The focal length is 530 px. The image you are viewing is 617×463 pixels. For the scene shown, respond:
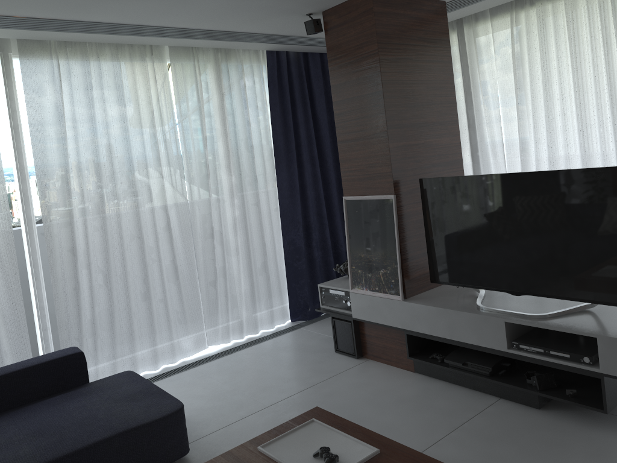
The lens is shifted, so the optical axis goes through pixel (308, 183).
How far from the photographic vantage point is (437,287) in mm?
3736

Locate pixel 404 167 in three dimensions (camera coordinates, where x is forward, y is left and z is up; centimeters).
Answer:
(359, -64, 11)

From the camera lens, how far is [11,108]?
3738mm

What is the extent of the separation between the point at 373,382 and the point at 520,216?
1445mm

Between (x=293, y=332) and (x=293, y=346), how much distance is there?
37 cm

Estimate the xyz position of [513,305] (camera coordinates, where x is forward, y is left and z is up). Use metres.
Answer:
(3.15, -1.21, -0.72)

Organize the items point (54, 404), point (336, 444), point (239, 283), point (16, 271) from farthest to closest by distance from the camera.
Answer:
point (239, 283)
point (16, 271)
point (54, 404)
point (336, 444)

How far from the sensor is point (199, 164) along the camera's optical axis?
4.51m

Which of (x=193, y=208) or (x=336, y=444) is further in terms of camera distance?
(x=193, y=208)

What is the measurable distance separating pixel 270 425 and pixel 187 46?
3.02 metres

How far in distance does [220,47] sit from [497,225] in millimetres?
2753

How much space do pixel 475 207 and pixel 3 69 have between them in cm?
332

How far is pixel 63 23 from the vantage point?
11.1 ft

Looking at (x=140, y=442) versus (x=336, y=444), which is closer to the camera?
(x=336, y=444)

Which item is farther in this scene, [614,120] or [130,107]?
[130,107]

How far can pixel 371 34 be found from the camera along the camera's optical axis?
351 centimetres

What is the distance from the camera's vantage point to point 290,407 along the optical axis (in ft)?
10.8

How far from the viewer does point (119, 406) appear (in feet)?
9.35

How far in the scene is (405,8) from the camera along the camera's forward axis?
3667 millimetres

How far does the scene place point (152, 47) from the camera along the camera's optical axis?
14.0 ft

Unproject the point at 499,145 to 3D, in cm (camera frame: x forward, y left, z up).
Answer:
(455, -163, 33)

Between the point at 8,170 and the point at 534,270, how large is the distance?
3.51m

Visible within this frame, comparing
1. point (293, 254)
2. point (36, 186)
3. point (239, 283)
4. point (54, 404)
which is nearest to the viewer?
point (54, 404)
